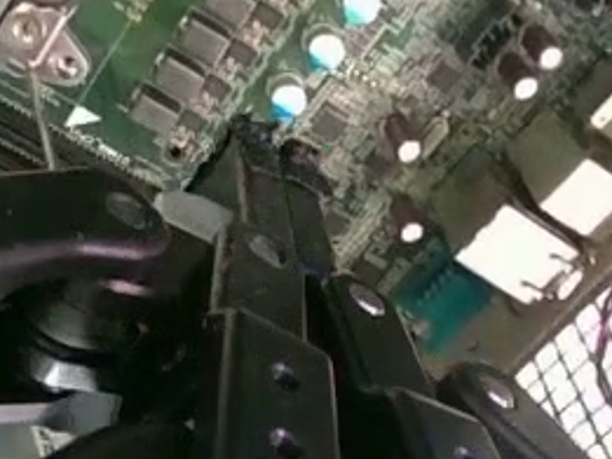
| distance from camera to the surface at (109, 408) | 10.9 cm |
| measured distance the surface at (338, 305) to the surface at (50, 38) | 11.0 cm |
| which nearer the surface at (284, 106) or the surface at (338, 305) | The surface at (338, 305) |
| sensor-to-surface at (202, 78) distance | 20.4 cm |
| the surface at (50, 38) distance from lens | 19.9 cm |
| the surface at (545, 162) to the surface at (202, 78) dist | 7.7 cm |
| estimated depth of the surface at (545, 162) | 21.0 cm |
